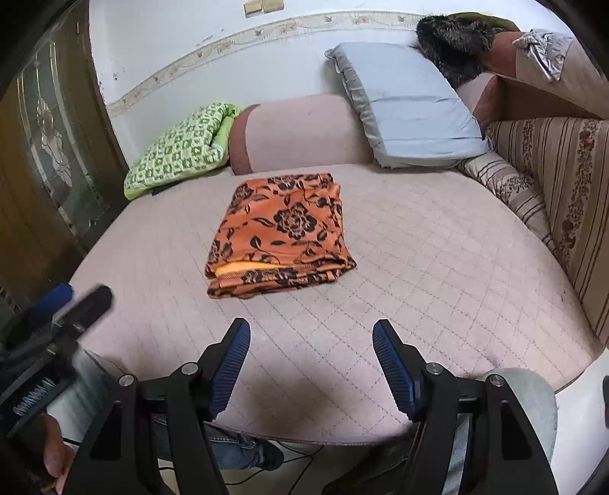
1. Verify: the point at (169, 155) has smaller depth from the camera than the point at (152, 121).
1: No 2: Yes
2: Yes
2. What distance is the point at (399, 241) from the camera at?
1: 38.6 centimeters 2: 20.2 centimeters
1: 38.6 centimeters
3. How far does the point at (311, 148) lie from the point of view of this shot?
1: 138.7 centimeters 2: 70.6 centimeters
2: 70.6 centimeters
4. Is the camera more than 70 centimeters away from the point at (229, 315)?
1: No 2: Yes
1: No
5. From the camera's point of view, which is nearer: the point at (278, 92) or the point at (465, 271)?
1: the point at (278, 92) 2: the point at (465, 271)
2: the point at (465, 271)
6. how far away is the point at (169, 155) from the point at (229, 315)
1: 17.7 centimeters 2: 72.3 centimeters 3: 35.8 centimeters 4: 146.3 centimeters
2: 72.3 centimeters
